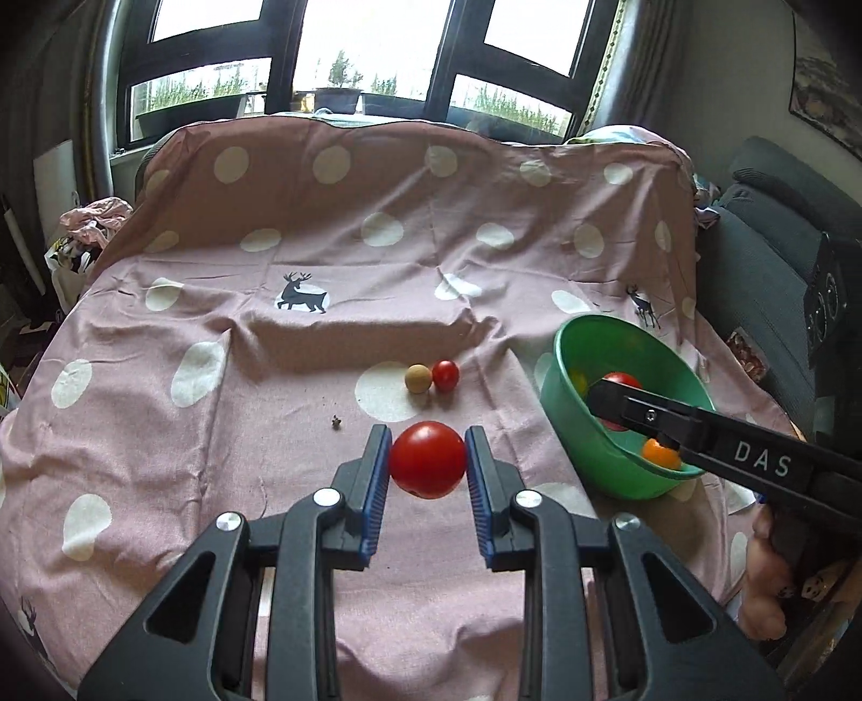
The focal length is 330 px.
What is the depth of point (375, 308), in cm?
37.8
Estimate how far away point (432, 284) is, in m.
0.433
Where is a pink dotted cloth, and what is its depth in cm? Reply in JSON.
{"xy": [189, 387], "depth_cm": 22.5}
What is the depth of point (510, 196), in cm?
56.8
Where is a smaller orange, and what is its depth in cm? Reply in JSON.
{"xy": [662, 456], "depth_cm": 24.5}
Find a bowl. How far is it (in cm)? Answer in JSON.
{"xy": [593, 344], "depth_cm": 33.9}
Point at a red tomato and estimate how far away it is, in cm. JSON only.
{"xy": [429, 456], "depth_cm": 10.3}
